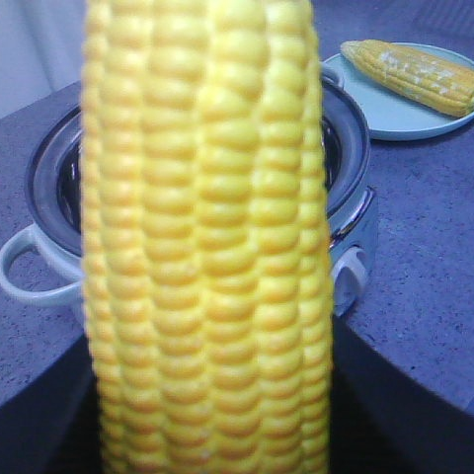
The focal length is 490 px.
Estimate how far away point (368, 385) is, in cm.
7.9
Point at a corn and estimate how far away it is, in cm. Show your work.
Position in the image: (441, 84)
Opposite edges: (403, 96), (419, 51)
Apparent size = √((419 - 403)² + (96 - 51)²) = 48 px
Actual size ≈ 5.1 cm
Depth = focal length · actual size / apparent size = 490 · 5.1 / 48 = 52.1 cm
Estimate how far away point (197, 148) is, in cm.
7.3
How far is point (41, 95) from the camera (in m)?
0.704
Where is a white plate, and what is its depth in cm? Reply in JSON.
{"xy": [395, 118], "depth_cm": 54.9}
